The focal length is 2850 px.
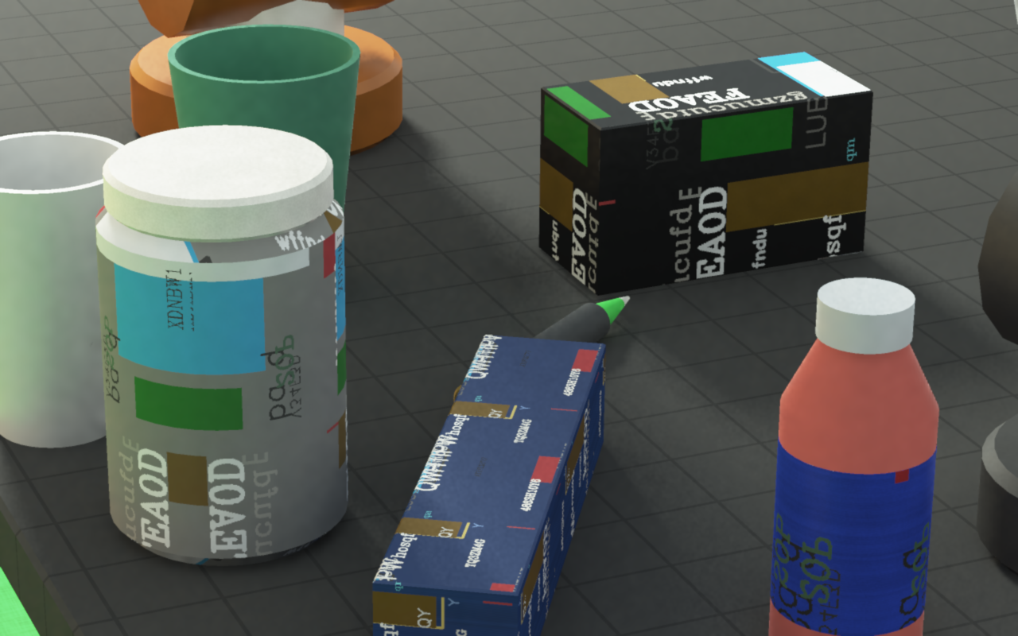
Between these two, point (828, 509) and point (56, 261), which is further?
point (56, 261)

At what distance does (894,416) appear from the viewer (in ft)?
2.873

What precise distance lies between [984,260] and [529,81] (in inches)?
20.83

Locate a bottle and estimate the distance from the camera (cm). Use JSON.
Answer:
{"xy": [855, 472], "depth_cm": 87.9}

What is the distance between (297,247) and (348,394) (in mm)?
177

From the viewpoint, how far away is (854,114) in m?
1.215

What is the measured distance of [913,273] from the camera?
1.223 m

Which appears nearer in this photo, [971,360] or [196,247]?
[196,247]

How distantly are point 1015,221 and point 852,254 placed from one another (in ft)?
0.954

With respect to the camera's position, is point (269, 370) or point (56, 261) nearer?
point (269, 370)

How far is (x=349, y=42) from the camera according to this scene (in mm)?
1173

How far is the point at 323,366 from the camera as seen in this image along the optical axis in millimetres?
959

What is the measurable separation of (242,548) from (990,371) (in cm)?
33.0

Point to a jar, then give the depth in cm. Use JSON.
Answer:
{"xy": [223, 343], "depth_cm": 93.4}

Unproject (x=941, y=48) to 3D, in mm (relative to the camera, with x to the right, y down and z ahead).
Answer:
(230, -144, 1516)

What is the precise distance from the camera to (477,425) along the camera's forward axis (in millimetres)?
982

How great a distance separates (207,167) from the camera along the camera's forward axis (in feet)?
3.109

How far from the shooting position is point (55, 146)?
1.066 metres

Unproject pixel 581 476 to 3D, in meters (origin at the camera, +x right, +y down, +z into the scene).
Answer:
(0.026, 0.056, 1.006)
